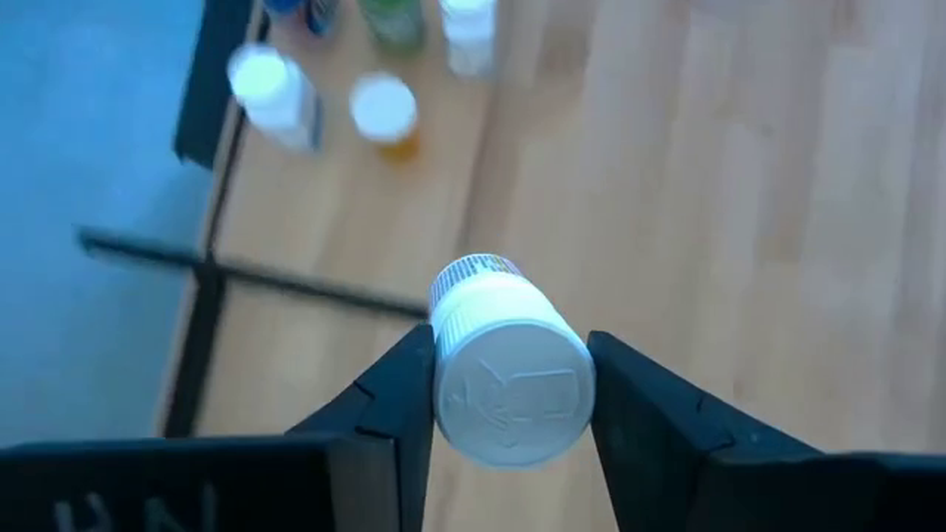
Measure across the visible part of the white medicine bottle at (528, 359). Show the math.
True size ≈ 3.0 cm
Edge pixels: (436, 363), (590, 357)
Size in the image = √((590 − 436)² + (363 − 357)²) = 154 px
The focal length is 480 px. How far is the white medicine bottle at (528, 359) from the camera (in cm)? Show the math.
Distance = focal length × true size ÷ size in the image = 480 × 3.0 ÷ 154 = 9.4 cm
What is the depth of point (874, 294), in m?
0.450
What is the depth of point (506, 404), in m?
0.093
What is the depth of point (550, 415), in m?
0.094
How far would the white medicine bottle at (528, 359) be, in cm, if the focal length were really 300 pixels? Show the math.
Distance = focal length × true size ÷ size in the image = 300 × 3.0 ÷ 154 = 5.8 cm
